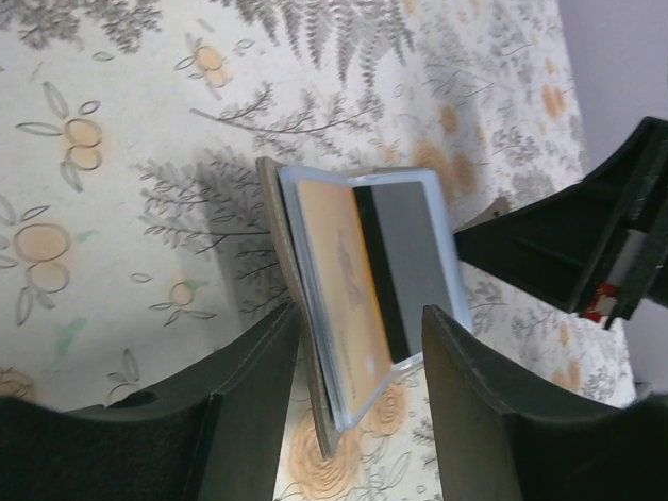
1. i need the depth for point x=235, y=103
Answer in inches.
7.4
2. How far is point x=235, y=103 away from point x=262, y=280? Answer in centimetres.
7.2
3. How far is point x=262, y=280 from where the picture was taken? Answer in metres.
0.182
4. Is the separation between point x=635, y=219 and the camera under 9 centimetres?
no
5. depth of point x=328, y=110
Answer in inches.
8.9
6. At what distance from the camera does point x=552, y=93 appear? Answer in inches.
19.3
